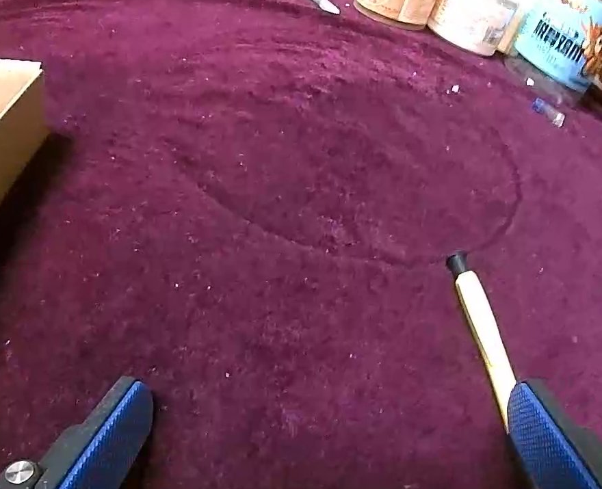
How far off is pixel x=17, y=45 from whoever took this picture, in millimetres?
213 millimetres
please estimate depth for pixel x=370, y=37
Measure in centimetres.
32.0 centimetres
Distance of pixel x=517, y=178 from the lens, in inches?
9.2 inches
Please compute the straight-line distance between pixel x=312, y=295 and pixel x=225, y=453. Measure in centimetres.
6.3 centimetres
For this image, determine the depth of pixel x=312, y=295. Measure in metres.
0.146 metres
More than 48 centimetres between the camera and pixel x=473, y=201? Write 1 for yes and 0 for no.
0
